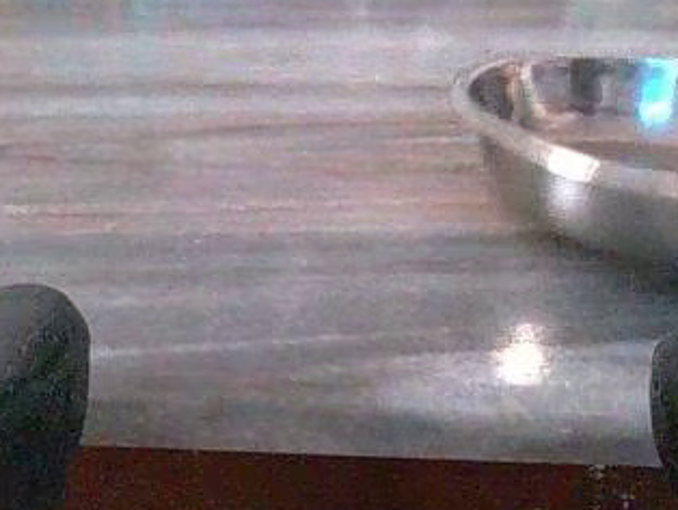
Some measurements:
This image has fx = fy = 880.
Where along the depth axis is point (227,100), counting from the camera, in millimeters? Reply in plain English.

Roughly 342mm from the viewpoint.

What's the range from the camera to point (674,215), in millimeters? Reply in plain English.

About 211mm from the camera.

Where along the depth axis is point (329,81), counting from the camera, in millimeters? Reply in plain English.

The camera is 365mm from point (329,81).

